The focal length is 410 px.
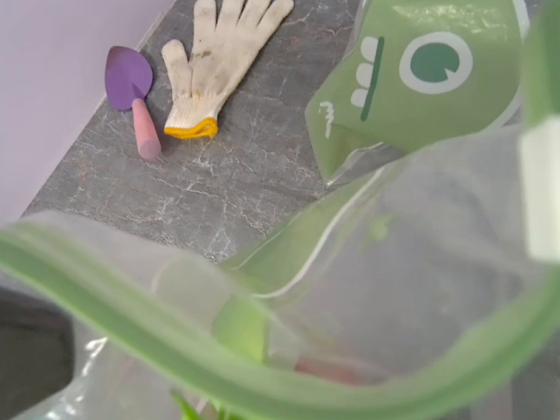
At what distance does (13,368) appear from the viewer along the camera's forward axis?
0.074 m

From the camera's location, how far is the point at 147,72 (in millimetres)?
529

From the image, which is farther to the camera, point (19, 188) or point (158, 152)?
point (19, 188)

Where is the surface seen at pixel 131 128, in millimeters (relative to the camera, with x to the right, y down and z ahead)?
(-192, -98, 509)

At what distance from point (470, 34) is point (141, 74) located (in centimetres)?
39.5

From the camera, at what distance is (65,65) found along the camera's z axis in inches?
20.74

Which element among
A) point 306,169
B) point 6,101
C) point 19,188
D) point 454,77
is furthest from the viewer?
point 19,188

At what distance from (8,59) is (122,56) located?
142mm

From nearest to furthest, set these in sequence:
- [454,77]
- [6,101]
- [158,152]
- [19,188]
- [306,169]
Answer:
1. [454,77]
2. [306,169]
3. [158,152]
4. [6,101]
5. [19,188]

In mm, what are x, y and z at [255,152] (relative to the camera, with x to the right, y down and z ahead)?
(-29, -55, 431)

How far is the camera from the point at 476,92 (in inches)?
10.80

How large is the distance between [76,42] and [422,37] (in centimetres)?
44.7

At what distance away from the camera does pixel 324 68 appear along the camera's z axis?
44.3cm

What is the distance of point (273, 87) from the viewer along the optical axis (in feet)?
1.499

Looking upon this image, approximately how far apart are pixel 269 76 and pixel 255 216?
0.157 metres

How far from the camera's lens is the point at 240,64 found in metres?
0.476

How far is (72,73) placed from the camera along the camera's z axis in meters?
0.537

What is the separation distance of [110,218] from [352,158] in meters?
0.293

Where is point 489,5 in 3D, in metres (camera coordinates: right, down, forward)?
(0.127, -0.117, 0.283)

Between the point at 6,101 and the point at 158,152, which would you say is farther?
the point at 6,101

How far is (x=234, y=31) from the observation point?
504mm

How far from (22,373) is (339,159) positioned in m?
0.276

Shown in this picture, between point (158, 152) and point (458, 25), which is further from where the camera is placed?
point (158, 152)
